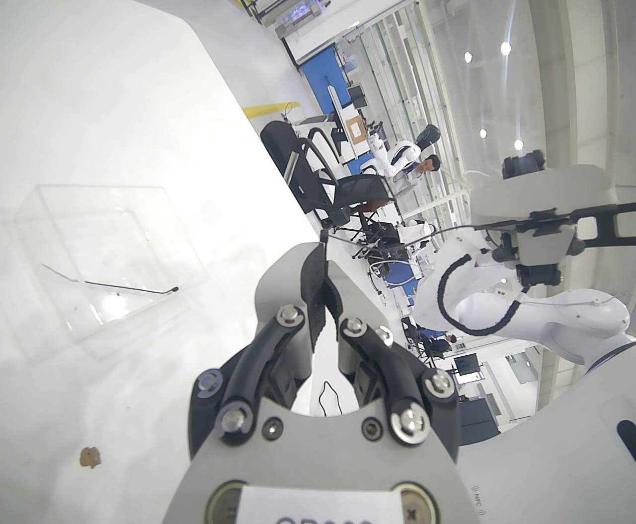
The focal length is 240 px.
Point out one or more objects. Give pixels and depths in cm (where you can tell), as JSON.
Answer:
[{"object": "zip tie", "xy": [324, 241]}, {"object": "clear plastic box", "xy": [104, 222]}, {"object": "spare black tie", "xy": [125, 288]}, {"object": "small brown crumb", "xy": [90, 456], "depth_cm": 13.0}]

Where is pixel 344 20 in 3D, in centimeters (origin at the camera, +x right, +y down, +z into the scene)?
(33.2, -393.4, 362.0)

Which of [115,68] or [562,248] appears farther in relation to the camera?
[115,68]

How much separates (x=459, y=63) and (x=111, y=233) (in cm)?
584.4

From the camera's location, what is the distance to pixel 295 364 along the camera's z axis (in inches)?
3.52

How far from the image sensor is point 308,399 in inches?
13.68

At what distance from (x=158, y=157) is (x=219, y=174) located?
10.3 cm

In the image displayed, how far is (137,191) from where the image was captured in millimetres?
225

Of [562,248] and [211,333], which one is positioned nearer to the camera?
[562,248]

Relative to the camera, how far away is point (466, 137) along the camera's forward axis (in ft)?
15.31

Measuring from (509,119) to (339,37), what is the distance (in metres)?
3.27

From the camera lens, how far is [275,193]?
527 millimetres

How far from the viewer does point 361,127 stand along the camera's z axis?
7.354 feet

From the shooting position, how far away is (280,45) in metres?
3.84

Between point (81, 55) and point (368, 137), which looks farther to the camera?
point (368, 137)

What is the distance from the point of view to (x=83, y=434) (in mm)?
132

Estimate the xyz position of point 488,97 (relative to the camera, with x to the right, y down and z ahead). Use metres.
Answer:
(2.931, -2.954, 4.006)

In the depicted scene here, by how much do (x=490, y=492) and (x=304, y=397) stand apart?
0.31m
